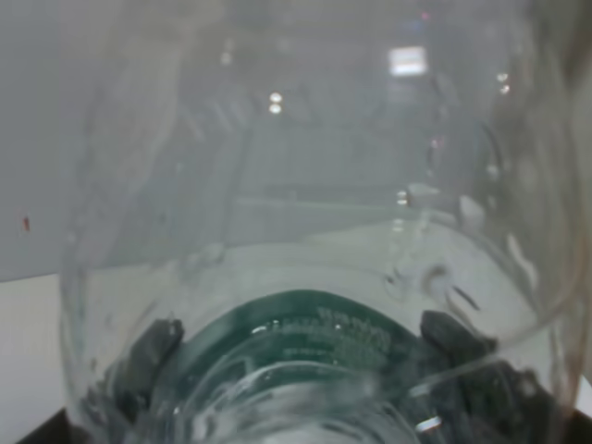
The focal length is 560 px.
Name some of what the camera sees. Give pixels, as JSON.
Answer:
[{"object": "green ring", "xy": [314, 333]}]

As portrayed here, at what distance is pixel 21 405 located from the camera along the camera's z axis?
0.266 meters

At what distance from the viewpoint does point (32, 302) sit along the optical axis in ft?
1.044

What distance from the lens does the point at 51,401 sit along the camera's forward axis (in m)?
0.270
